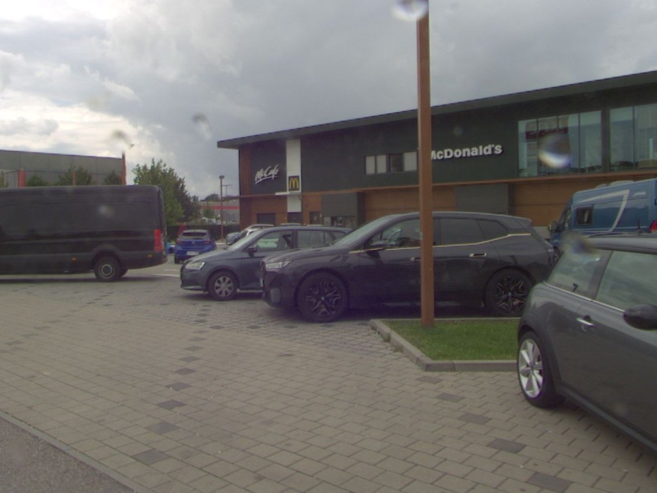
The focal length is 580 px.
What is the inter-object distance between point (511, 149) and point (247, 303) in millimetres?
33645

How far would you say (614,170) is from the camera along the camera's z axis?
37777 millimetres

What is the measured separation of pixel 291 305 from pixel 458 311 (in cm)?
310

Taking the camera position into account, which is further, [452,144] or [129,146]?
[452,144]

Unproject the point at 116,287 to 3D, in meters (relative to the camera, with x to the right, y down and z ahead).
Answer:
(-5.23, 0.99, 13.79)

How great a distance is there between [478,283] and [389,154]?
37.9 metres

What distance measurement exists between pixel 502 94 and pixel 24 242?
1281 inches

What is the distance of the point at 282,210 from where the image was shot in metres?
53.3

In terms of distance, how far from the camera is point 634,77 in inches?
1379

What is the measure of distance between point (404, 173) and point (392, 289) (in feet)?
122

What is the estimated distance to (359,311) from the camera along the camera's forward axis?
10402 millimetres

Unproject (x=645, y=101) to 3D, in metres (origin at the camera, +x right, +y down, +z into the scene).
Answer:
(18.08, -8.11, 36.43)

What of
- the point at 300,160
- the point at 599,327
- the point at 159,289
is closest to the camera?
the point at 599,327

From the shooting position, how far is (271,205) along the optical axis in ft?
177

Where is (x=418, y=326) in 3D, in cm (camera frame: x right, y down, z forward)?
(119, 105, 824)

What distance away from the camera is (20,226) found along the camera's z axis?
14897mm

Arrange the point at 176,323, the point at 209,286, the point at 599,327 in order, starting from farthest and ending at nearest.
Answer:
the point at 209,286 > the point at 176,323 > the point at 599,327

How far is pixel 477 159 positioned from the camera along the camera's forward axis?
4238 centimetres

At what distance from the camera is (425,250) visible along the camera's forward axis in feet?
26.4

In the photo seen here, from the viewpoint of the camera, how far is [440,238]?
9522mm

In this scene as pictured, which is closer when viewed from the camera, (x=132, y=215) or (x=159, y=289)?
(x=159, y=289)

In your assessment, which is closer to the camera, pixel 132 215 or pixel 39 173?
pixel 132 215

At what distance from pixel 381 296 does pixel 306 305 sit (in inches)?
47.3
